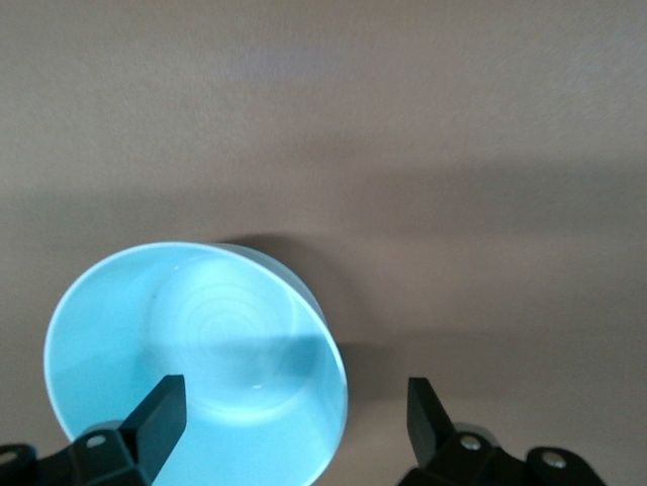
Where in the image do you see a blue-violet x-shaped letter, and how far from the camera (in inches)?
There isn't a blue-violet x-shaped letter in this view.
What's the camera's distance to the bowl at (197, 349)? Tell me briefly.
Estimated at 7.4 in.
